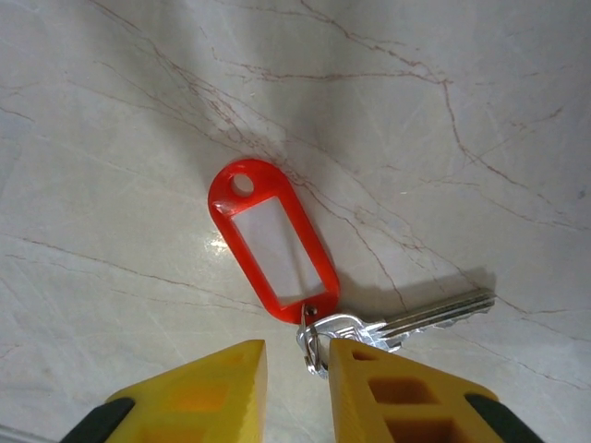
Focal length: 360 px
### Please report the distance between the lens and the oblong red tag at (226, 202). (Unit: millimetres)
92 millimetres

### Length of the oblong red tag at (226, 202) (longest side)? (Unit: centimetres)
4.9 centimetres

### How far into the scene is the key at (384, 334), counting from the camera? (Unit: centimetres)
10.1 centimetres

